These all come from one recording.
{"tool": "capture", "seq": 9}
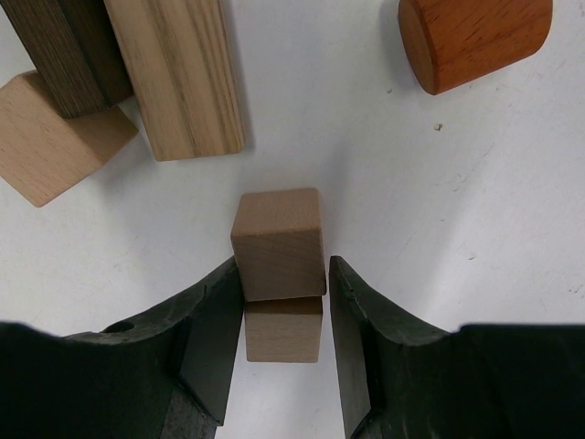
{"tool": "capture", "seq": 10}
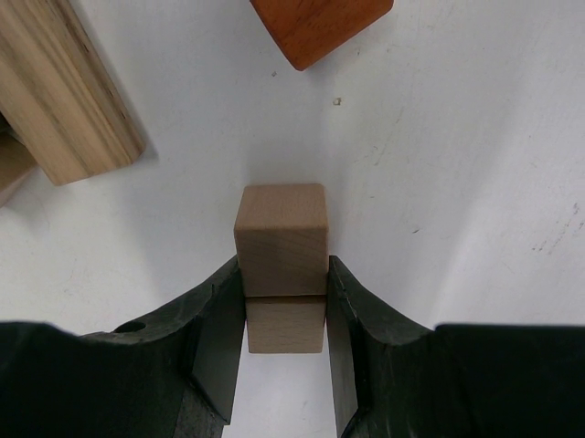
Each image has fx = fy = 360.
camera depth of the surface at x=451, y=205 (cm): 14.4
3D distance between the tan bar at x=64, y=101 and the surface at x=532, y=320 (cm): 22.2
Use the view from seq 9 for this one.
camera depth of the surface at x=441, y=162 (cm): 13.5
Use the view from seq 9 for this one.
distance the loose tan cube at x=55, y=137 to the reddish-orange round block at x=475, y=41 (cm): 11.6
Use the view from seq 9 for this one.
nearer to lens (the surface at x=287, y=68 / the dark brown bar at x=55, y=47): dark brown bar at x=55, y=47
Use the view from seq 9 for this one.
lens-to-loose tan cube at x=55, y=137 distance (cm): 10.0
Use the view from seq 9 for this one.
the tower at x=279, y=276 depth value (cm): 12.4
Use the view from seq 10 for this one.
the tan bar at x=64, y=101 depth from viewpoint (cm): 10.5
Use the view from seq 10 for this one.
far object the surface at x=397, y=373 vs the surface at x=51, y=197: surface at x=51, y=197
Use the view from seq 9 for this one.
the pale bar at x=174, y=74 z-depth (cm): 10.5
